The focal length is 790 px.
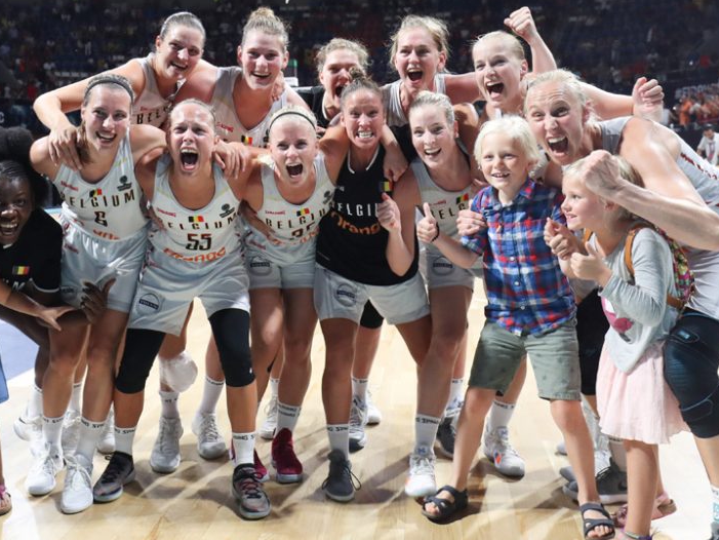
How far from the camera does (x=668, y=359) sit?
2.65 m

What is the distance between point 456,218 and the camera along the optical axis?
3637 millimetres

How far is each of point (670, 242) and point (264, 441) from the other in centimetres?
235

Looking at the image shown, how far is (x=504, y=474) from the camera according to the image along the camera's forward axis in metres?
3.71

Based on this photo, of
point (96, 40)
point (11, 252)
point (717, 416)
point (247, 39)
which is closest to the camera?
point (717, 416)

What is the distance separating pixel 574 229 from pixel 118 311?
199cm

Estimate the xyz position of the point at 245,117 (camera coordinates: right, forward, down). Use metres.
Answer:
(-0.60, 4.14, -0.80)

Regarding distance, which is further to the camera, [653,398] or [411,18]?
[411,18]

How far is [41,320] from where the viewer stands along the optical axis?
343cm

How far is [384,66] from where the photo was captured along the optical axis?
81.6 feet

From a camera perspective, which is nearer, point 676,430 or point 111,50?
point 676,430

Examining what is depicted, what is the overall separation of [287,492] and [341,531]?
47 cm

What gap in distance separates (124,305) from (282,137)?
1051 mm

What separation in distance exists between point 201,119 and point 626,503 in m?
2.37

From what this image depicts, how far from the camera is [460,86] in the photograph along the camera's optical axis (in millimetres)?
4304

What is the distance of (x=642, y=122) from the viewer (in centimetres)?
284

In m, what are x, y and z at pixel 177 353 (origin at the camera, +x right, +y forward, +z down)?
(-0.91, 3.93, 0.42)

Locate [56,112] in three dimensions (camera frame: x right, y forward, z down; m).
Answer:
(-1.38, 3.55, -0.72)

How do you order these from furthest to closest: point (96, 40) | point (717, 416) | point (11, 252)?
point (96, 40) → point (11, 252) → point (717, 416)

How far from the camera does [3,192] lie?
10.3ft

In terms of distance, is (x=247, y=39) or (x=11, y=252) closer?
(x=11, y=252)

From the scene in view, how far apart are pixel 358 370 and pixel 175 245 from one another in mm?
1400

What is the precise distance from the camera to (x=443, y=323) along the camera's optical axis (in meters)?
3.54
